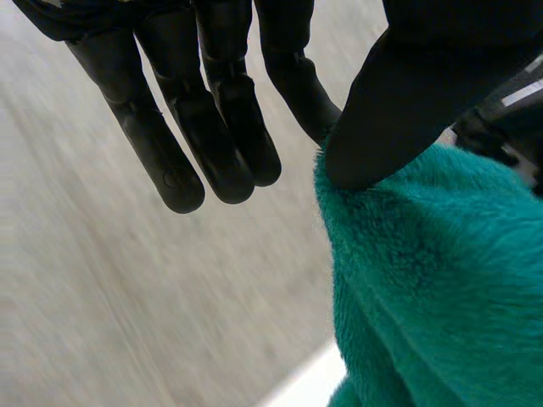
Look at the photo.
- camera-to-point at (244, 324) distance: 69.2 cm
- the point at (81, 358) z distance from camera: 54.7 cm
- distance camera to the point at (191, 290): 66.2 cm
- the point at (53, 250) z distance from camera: 57.1 cm
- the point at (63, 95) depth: 64.9 cm
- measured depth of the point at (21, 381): 50.6 cm
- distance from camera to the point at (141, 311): 60.9 cm
